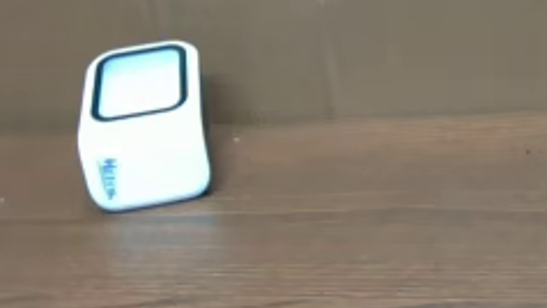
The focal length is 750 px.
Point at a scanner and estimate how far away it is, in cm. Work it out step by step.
Position in the image: (143, 122)
Edge pixels: (77, 135), (203, 119)
Size in the image = √((203 - 77)² + (135 - 119)²) = 127 px
Actual size ≈ 9.1 cm
Depth = focal length × actual size / size in the image = 750 × 9.1 / 127 = 53.7 cm
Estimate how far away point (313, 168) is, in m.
0.577
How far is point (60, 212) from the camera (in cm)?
56.5
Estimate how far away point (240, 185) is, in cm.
56.7
